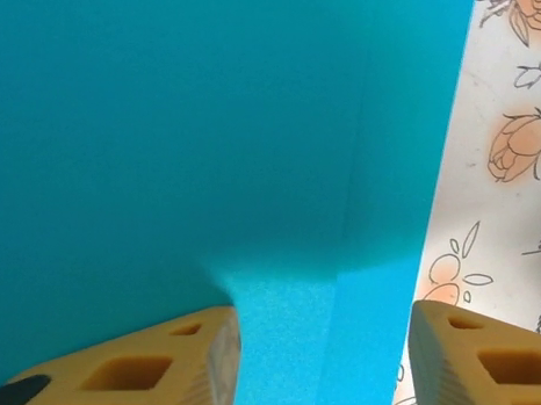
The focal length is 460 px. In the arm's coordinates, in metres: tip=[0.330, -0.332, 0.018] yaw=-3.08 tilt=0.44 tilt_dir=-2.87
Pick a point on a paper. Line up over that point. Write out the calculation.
Paper: at (194, 125)
Spot straight below the gripper: (315, 314)
Gap right in the image ≈ -0.020 m
Gap up in the image ≈ 0.045 m
Image right, in the arm's axes = (cos(yaw), sin(yaw)) = (cos(-3.08), sin(-3.08)) = (-0.998, -0.062)
Image up, in the arm's axes = (-sin(yaw), cos(yaw)) = (0.062, -0.998)
Move = gap right × image right + gap up × image up = -0.020 × (-0.998, -0.062) + 0.045 × (0.062, -0.998) = (0.023, -0.044) m
New position = tip + move = (0.330, -0.332) + (0.023, -0.044) = (0.353, -0.376) m
Distance to move = √(0.023² + (-0.044)²) = 0.050 m
Lined up before the move (within 0.02 m)? 0.050 ≥ 0.02, so no
